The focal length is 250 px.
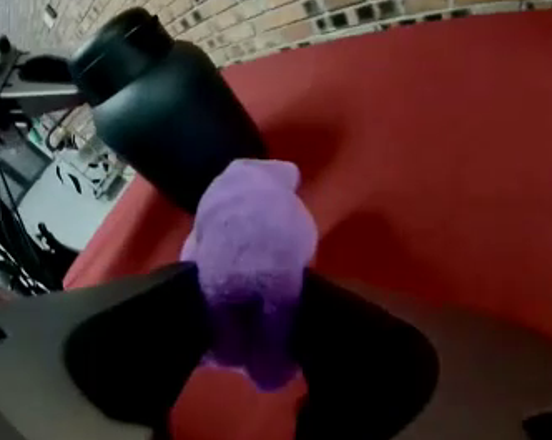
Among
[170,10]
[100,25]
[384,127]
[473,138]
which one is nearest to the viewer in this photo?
[473,138]

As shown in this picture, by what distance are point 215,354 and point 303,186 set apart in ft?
0.611

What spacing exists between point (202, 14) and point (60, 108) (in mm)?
738

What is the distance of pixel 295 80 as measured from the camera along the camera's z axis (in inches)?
14.38

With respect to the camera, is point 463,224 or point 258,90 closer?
point 463,224

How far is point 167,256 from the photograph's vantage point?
0.963 feet

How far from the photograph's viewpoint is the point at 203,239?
0.102 m

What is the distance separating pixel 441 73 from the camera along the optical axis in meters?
0.236

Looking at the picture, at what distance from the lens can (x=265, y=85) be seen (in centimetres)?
40.1

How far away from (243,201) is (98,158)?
2.415 m

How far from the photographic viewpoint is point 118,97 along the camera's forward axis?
0.515ft

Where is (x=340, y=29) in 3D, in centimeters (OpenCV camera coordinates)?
(19.5, -51.5, 55.0)

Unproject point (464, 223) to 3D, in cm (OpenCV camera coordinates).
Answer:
(14.3, 1.1, 17.4)

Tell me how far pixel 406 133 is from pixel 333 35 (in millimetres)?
558

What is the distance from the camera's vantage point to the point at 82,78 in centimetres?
14.3

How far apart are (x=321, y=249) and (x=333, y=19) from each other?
2.135 ft

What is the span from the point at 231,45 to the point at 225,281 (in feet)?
3.005

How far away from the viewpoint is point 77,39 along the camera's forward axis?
3.215 ft

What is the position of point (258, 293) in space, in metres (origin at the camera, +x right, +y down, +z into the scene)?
(-0.006, 0.027, 0.094)

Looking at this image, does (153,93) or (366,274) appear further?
(366,274)

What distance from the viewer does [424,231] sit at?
18.7cm

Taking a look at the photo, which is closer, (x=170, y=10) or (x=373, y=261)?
(x=373, y=261)

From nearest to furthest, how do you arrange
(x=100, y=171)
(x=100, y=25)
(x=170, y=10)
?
(x=170, y=10) → (x=100, y=25) → (x=100, y=171)
